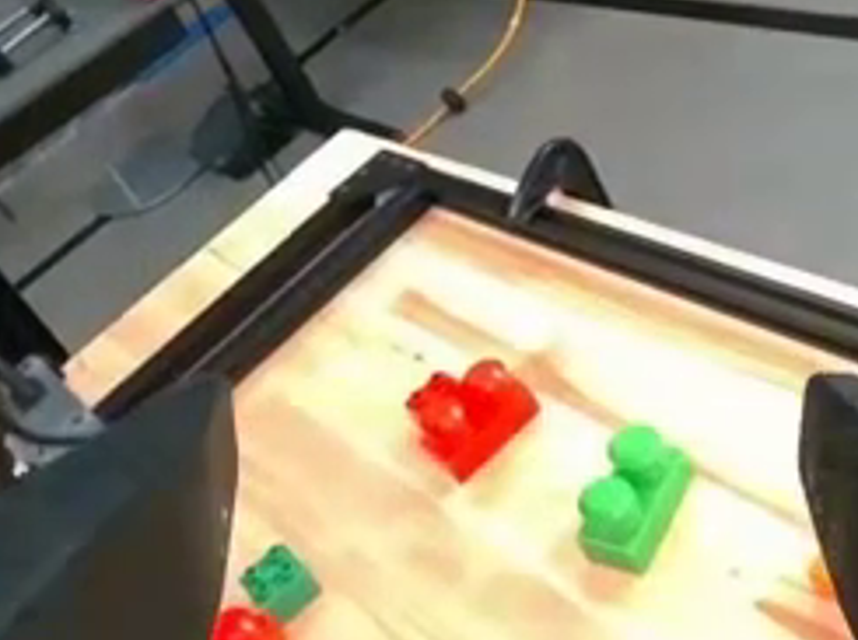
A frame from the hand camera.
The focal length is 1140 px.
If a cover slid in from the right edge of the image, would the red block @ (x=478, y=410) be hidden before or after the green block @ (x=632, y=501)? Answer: after
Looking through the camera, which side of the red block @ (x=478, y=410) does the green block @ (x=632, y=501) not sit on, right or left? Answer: left
